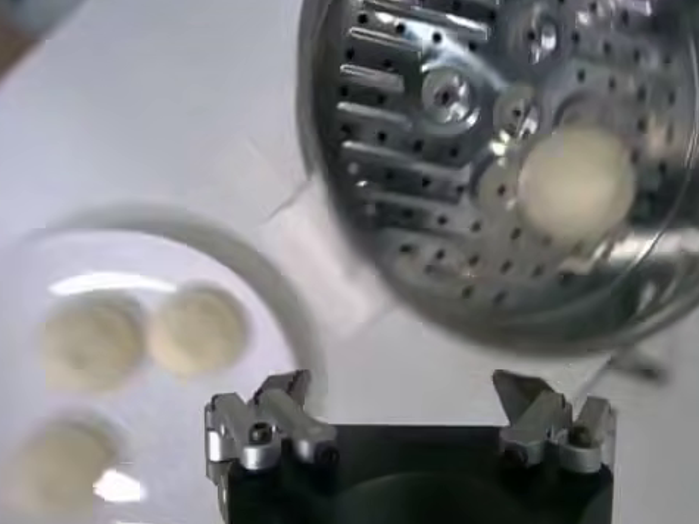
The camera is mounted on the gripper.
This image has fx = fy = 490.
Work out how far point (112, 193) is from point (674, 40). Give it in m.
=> That's roughly 0.457 m.
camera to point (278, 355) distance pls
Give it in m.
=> About 0.454 m from the camera.
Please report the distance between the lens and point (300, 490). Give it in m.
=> About 0.135 m from the camera.
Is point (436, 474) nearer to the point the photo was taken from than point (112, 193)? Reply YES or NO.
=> YES
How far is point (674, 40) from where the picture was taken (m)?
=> Somewhere near 0.321 m.
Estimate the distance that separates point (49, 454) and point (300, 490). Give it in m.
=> approx 0.407 m
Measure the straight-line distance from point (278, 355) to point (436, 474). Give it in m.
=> My estimate is 0.328 m.
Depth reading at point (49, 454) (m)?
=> Somewhere near 0.439 m.
